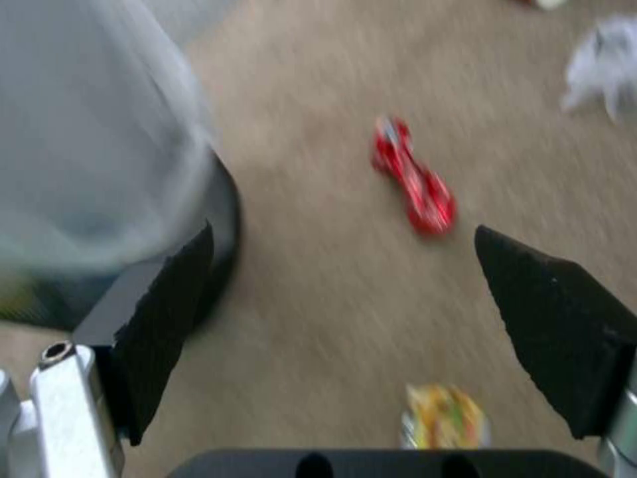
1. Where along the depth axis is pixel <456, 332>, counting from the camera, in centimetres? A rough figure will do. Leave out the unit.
31
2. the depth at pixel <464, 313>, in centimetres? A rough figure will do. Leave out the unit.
32
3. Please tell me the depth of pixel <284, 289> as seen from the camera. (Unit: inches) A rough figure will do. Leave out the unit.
15
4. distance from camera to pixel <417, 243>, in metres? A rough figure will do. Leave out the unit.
0.37
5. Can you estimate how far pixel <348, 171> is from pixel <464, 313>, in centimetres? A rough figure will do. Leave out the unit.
21
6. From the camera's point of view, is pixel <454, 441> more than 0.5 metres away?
no
